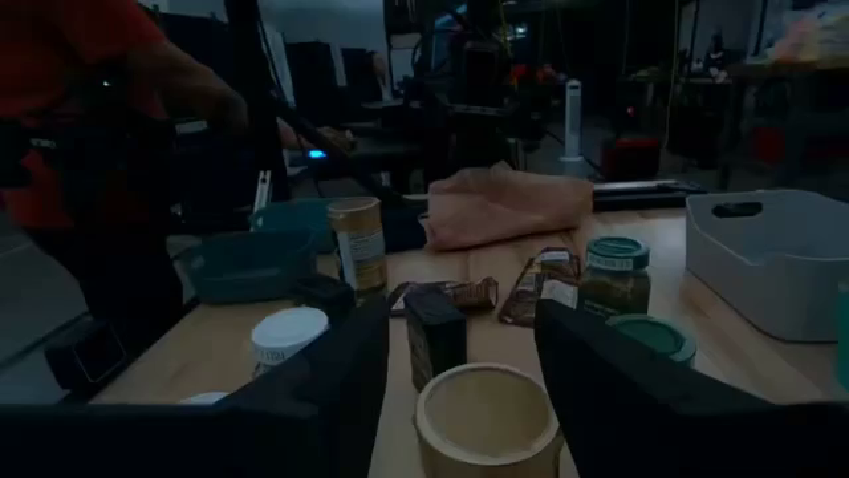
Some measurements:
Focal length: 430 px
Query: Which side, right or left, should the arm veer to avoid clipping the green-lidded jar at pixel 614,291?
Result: left
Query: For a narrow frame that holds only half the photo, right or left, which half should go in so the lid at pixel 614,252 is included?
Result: right
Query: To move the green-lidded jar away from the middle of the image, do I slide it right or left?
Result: right
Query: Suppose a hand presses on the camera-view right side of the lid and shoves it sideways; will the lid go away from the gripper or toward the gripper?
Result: toward the gripper
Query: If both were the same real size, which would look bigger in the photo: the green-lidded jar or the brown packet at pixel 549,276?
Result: the green-lidded jar
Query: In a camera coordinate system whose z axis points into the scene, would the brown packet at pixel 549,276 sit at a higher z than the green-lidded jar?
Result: yes
